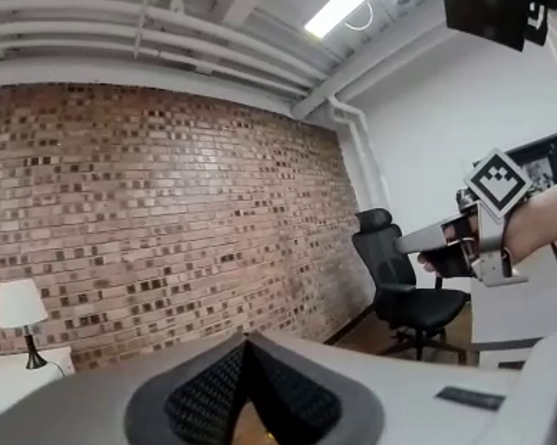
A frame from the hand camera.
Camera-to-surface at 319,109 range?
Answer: 2.21 metres
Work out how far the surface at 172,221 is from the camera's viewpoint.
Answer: 1.18 metres
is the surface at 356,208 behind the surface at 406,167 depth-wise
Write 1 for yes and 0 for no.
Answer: 1
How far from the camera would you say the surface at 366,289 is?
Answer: 2.45 metres
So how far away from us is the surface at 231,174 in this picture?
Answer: 1.54 metres
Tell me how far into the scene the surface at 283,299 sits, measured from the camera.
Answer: 1.62 metres
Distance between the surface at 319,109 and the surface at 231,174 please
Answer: 1.34 metres
